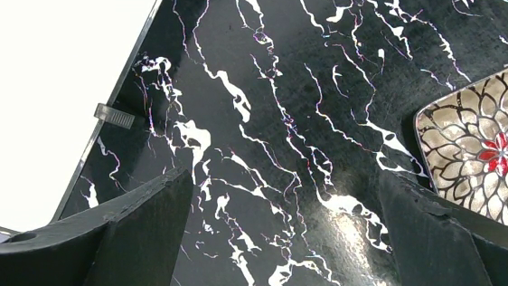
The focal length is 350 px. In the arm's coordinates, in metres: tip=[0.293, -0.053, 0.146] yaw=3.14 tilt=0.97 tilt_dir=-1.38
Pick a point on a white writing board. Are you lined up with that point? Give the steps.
White writing board: pixel (73, 31)
Going straight down, the gripper lands at: (333, 170)
Offset right in the picture ≈ -0.203 m
Offset up in the picture ≈ 0.110 m
Picture right, in the arm's axes = (cos(yaw), sin(yaw)) = (cos(3.14), sin(3.14)) = (-1.000, 0.002)
Picture up, in the arm's axes = (-sin(yaw), cos(yaw)) = (-0.002, -1.000)
Move = offset right × picture right + offset up × picture up = -0.203 × (-1.000, 0.002) + 0.110 × (-0.002, -1.000) = (0.203, -0.110) m
Target = tip + move = (0.293, -0.053) + (0.203, -0.110) = (0.496, -0.163) m
Distance to move = √(0.203² + (-0.110)²) = 0.231 m
Lined up (within 0.02 m)? 0.231 ≥ 0.02, so no
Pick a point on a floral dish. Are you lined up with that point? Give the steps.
Floral dish: pixel (506, 151)
Going straight down, the gripper lands at: (333, 170)
Offset right in the picture ≈ 0.121 m
Offset up in the picture ≈ 0.015 m
Picture right, in the arm's axes = (cos(yaw), sin(yaw)) = (cos(3.14), sin(3.14)) = (-1.000, 0.002)
Picture up, in the arm's axes = (-sin(yaw), cos(yaw)) = (-0.002, -1.000)
Move = offset right × picture right + offset up × picture up = 0.121 × (-1.000, 0.002) + 0.015 × (-0.002, -1.000) = (-0.121, -0.015) m
Target = tip + move = (0.293, -0.053) + (-0.121, -0.015) = (0.172, -0.068) m
Distance to move = √((-0.121)² + (-0.015)²) = 0.122 m
Lined up (within 0.02 m)? 0.122 ≥ 0.02, so no
